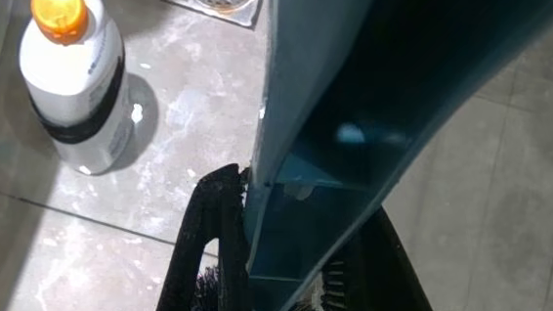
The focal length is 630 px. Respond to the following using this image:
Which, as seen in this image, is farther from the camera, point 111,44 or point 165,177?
point 165,177

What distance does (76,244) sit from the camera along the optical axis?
0.592 m

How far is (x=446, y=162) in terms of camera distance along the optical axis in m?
0.652

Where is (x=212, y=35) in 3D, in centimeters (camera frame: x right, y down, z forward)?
(-6.7, -12.3, 66.7)

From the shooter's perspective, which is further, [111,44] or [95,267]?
[95,267]

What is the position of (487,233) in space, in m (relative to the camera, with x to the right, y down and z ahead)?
(0.209, 0.078, 0.644)

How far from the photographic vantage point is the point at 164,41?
25.88 inches

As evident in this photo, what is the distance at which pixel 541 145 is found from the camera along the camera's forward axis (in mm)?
680

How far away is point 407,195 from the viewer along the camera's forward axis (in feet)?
2.081

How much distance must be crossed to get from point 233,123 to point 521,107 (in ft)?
0.978

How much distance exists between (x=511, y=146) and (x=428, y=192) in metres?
0.106

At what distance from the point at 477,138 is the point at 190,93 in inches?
11.60

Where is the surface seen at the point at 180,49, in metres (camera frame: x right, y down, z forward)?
(-0.100, -0.108, 0.658)

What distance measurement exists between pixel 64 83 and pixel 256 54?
30.9 cm

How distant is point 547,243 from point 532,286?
4.7 centimetres

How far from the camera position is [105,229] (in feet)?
1.969

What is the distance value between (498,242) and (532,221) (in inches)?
1.75

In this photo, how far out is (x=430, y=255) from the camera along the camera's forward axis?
0.625m

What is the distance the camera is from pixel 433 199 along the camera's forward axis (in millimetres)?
637

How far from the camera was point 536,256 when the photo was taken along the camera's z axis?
65.2 cm
